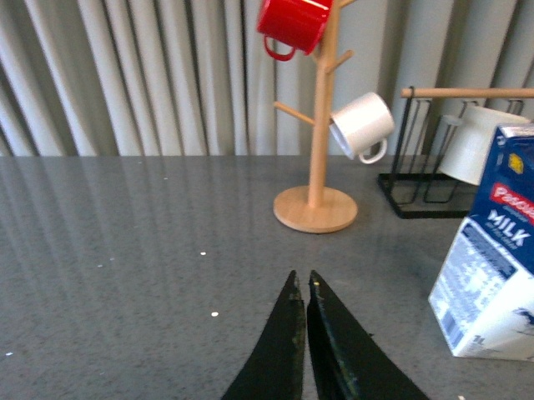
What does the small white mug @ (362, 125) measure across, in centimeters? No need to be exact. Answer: 8 cm.
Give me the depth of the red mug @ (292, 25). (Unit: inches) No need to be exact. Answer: 14 in.
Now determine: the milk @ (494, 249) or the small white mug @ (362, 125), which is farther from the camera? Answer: The small white mug.
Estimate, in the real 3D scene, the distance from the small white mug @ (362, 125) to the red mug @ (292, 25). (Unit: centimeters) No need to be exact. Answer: 15 cm.
